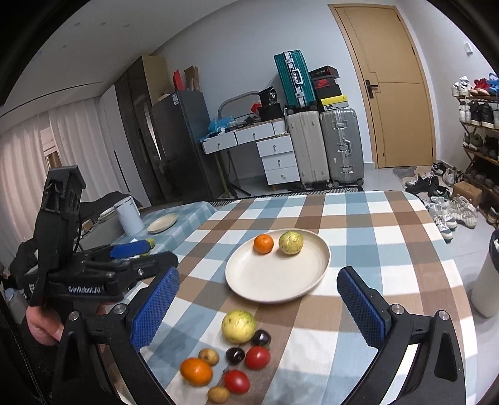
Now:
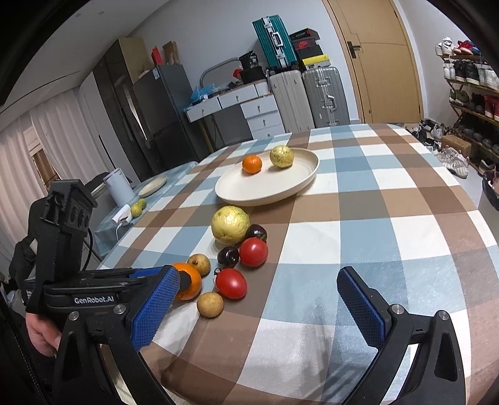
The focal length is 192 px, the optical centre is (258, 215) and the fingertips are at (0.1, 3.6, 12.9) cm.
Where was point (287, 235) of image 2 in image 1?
[289, 340]
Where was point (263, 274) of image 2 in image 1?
[264, 374]
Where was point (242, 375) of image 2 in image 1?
out of view
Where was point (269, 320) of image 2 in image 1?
out of view
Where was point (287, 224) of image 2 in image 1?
[290, 328]
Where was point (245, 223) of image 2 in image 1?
[253, 330]
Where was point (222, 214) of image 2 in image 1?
[232, 322]
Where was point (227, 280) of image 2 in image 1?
[234, 379]
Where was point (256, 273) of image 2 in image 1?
[258, 372]
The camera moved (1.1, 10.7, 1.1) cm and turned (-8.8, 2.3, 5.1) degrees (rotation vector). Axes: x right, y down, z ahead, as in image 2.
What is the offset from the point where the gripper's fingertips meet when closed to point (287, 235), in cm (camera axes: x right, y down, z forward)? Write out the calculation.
In image 1: (289, 340)
Lens distortion: too large to triangulate
Estimated depth ≈ 23.3 cm
Right of the camera = (x − centre x) × depth ÷ focal length = (287 − 258) × 23.3 ÷ 192 = 3.5 cm
Down from the camera = (y − centre y) × depth ÷ focal length = (235 − 215) × 23.3 ÷ 192 = 2.4 cm
From the fingertips = (right, down, depth) − fingertips = (3.5, 2.4, 23.3) − (0.1, 3.6, 12.9) = (3.4, -1.2, 10.4) cm
If I closed now, would that point be between the fingertips? no
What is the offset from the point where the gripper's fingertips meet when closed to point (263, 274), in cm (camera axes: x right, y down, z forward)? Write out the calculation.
In image 1: (264, 374)
Lens distortion: too large to triangulate
Estimated depth ≈ 19.7 cm
Right of the camera = (x − centre x) × depth ÷ focal length = (263 − 258) × 19.7 ÷ 192 = 0.5 cm
Down from the camera = (y − centre y) × depth ÷ focal length = (274 − 215) × 19.7 ÷ 192 = 6.1 cm
From the fingertips = (right, down, depth) − fingertips = (0.5, 6.1, 19.7) − (0.1, 3.6, 12.9) = (0.4, 2.5, 6.8) cm
If I closed now, would that point be between the fingertips? no
